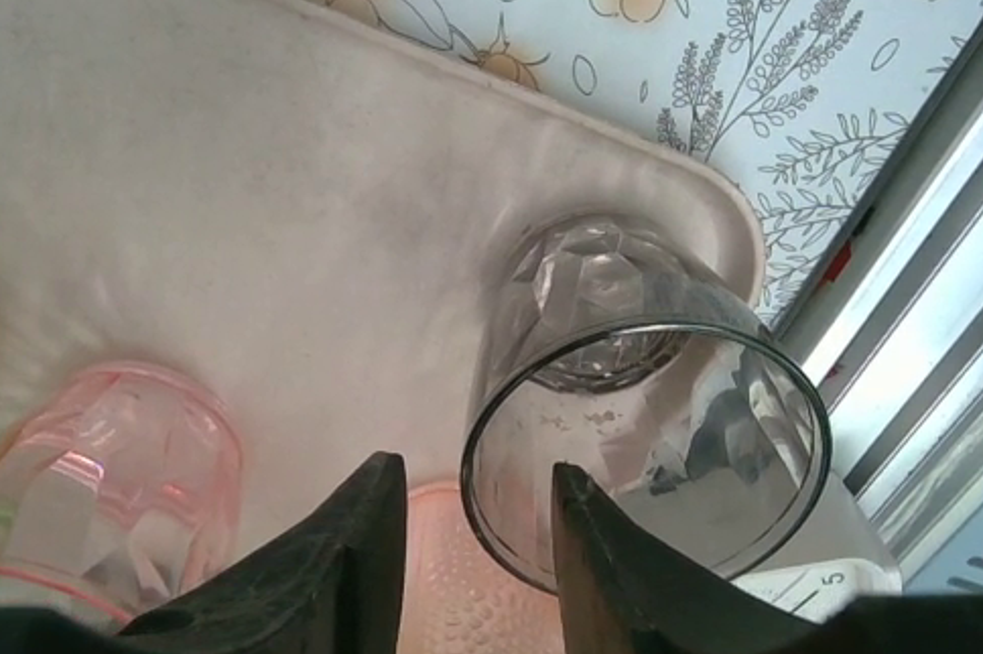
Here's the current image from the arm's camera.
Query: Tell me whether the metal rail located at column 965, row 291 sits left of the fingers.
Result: No
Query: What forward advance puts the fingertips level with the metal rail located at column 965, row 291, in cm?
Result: 8.5 cm
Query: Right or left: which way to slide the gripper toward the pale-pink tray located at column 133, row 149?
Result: Left
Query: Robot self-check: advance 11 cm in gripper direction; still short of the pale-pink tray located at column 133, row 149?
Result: No
